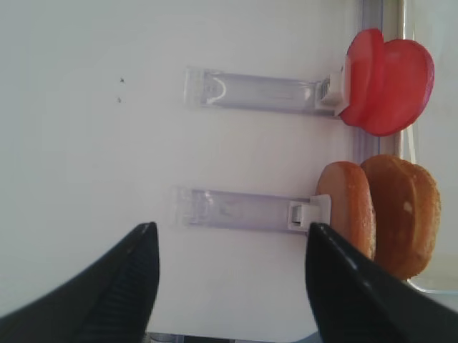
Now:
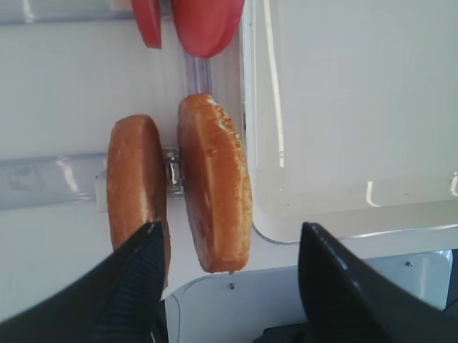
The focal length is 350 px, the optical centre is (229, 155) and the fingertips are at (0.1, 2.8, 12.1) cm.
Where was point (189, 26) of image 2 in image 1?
[379, 115]
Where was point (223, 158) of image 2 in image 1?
[421, 181]
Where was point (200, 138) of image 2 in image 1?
[401, 170]
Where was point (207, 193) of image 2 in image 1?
[408, 202]
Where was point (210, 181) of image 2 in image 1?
[413, 192]
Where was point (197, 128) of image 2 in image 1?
[397, 165]
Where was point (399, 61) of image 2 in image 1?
out of view
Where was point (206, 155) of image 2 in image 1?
[409, 178]
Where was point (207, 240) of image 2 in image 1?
[400, 246]
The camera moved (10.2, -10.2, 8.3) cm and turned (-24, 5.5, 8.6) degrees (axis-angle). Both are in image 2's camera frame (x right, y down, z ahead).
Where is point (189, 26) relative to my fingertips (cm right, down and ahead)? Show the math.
Same point in image 1: (379, 115)
Lens distortion: small
With the camera's turn undone = (379, 115) rotated by (24, -5.5, -8.6) degrees = (341, -70)
Shift in x = 341 - 189 = 152 px
Pixels from centre = 341 - 229 = 112 px
Depth = (focal length * move right - pixels from centre * move ahead) / shift = (350 * 10.2 - 112 * 8.3) / 152 = (3570 - 929.6) / 152 = 2640.4 / 152 = 17.4 cm
Right of the camera = (x - centre x) * depth / focal length = (189 - 229) * 17.4 / 350 = -2.0 cm
Down from the camera = (y - centre y) * depth / focal length = (26 - 155) * 17.4 / 350 = -6.4 cm
Offset = (right, down, depth) - fingertips = (-2.0, -6.4, 17.4) - (0.1, 2.8, 12.1) = (-2.1, -9.2, 5.3) cm
Between the fingers? no
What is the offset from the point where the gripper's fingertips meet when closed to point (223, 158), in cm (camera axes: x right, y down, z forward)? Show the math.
Same point in image 1: (421, 181)
Lens distortion: small
With the camera's turn undone = (421, 181) rotated by (24, -5.5, -8.6) degrees = (382, 4)
Shift in x = 382 - 223 = 159 px
Pixels from centre = 382 - 229 = 153 px
Depth = (focal length * move right - pixels from centre * move ahead) / shift = (350 * 10.2 - 153 * 8.3) / 159 = (3570 - 1269.9) / 159 = 2300.1 / 159 = 14.5 cm
Right of the camera = (x - centre x) * depth / focal length = (223 - 229) * 14.5 / 350 = -0.2 cm
Down from the camera = (y - centre y) * depth / focal length = (158 - 155) * 14.5 / 350 = 0.1 cm
Offset = (right, down, depth) - fingertips = (-0.2, 0.1, 14.5) - (0.1, 2.8, 12.1) = (-0.3, -2.7, 2.4) cm
Between the fingers? no
